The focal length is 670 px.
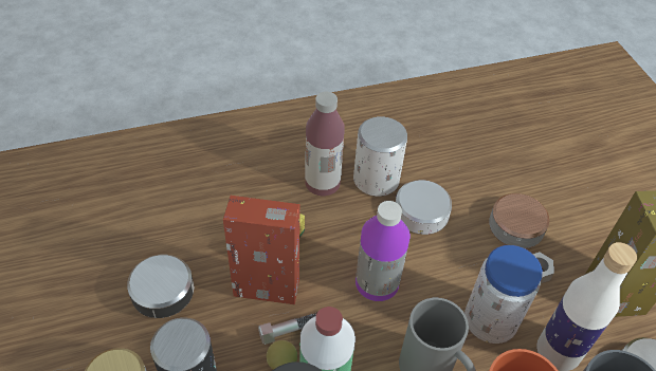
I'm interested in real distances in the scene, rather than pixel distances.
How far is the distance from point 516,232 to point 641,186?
0.890 feet

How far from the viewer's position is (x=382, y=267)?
0.876 meters

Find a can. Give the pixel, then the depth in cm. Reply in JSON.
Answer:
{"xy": [424, 206], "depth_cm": 100.8}

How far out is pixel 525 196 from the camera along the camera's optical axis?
1.028 m

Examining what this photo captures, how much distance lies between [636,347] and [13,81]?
6.485 feet

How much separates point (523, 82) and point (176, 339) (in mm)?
811

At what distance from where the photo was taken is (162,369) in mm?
747

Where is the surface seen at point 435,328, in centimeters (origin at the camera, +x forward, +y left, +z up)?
(87.0, -13.9, -18.5)

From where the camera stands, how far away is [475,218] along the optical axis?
1.041 metres

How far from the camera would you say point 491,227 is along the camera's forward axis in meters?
1.019

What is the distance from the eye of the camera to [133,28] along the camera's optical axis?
2355mm

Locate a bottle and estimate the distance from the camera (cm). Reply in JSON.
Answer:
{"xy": [329, 347], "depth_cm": 75.7}

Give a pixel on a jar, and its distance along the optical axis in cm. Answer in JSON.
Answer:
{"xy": [503, 293], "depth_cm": 81.3}

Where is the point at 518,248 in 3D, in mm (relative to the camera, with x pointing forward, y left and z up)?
(840, -240, -80)

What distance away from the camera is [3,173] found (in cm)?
106.4

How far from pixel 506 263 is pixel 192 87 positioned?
5.100 ft

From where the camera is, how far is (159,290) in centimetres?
90.1
